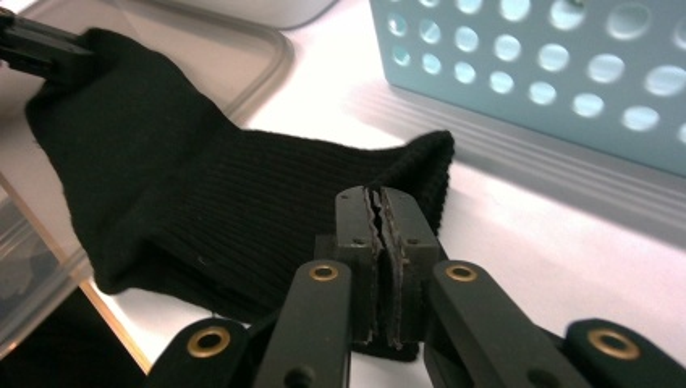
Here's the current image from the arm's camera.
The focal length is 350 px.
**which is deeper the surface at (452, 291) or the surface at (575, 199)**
the surface at (575, 199)

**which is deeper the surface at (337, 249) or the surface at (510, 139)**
the surface at (510, 139)

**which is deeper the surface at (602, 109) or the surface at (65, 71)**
the surface at (65, 71)

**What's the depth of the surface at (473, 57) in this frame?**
132 millimeters

